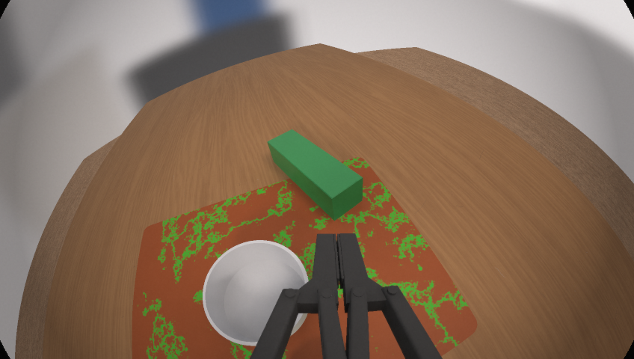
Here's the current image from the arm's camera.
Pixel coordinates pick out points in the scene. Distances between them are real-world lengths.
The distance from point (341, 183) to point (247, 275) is 13.8 cm.
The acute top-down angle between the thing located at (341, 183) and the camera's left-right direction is 53 degrees.
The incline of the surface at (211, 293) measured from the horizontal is 84 degrees.
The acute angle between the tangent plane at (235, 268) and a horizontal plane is 79 degrees.
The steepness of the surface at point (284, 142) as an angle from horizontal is 0 degrees.
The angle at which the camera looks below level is 44 degrees.
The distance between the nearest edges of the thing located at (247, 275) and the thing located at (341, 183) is 6.5 cm.
